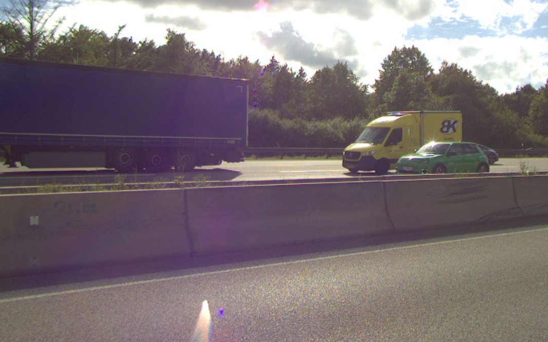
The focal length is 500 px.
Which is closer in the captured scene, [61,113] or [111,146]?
[61,113]

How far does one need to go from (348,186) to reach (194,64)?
53.5 metres

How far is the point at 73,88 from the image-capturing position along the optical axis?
1823cm

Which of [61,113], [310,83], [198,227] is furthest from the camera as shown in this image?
[310,83]

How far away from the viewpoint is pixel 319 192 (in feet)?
25.0

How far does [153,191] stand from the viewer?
6.19 m

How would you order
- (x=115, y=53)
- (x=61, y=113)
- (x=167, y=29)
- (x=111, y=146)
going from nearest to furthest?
(x=61, y=113) < (x=111, y=146) < (x=115, y=53) < (x=167, y=29)

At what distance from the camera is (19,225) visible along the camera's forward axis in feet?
17.4

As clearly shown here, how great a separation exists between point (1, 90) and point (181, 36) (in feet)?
172

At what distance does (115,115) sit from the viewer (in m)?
19.2

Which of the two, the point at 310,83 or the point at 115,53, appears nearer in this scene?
the point at 115,53

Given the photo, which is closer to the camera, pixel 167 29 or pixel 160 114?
pixel 160 114

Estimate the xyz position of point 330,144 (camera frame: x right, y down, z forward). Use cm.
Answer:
(414, -193, 3740)

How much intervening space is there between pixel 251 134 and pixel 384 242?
52.2 feet

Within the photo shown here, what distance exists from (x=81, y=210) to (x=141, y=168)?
1468cm

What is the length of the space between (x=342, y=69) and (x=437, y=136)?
53.0 m

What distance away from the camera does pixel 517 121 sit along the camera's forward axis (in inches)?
2260

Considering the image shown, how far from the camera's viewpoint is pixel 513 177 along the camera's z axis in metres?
10.4

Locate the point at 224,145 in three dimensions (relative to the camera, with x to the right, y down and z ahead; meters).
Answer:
(-2.25, -1.14, 22.63)

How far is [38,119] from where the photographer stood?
17650 mm

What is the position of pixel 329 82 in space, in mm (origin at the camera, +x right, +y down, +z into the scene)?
(8223, -12982, 75785)

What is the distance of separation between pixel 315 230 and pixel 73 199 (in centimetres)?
340

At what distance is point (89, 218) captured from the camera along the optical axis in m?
5.75
